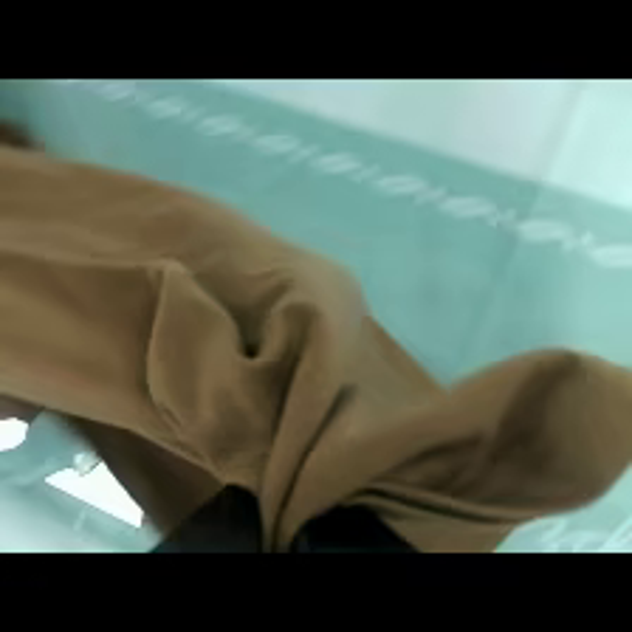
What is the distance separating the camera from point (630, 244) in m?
0.291

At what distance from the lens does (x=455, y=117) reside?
0.312 m

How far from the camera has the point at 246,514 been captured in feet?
0.496

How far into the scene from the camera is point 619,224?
0.959 ft

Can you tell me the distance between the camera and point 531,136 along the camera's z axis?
0.301 metres

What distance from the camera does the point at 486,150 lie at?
0.310m

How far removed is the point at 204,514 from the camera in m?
0.150
